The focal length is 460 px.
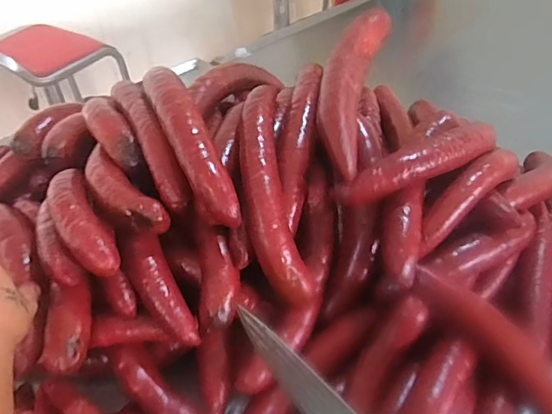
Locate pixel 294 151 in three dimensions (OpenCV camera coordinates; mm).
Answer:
(20, -55, 494)

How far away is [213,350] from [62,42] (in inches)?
59.12

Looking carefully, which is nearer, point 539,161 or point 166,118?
point 166,118

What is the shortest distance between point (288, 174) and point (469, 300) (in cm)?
21.8

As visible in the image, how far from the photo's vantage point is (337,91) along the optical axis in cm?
49.6

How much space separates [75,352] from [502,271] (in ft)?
1.50

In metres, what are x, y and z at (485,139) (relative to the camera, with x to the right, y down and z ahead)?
(0.221, -0.068, 0.488)

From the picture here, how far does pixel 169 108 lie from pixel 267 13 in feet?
7.59

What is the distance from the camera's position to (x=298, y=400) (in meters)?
0.33

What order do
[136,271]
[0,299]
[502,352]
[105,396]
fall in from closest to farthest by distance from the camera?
1. [0,299]
2. [502,352]
3. [136,271]
4. [105,396]

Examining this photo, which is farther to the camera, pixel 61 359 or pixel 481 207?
pixel 481 207

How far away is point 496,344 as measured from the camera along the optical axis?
0.42m

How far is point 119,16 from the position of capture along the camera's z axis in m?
2.18

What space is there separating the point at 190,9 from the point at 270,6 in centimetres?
42.6

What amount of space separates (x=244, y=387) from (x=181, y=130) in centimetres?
25.8

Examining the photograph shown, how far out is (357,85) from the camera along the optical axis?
510 millimetres

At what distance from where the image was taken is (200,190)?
17.43 inches

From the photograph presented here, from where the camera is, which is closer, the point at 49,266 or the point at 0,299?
the point at 0,299

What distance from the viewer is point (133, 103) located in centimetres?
54.1

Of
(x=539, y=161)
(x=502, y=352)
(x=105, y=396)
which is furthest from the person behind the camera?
(x=539, y=161)

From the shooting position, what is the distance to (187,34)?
243.6cm

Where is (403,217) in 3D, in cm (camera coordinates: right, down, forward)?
(12.5, 1.2, 44.8)

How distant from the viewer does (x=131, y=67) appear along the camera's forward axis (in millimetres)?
2265
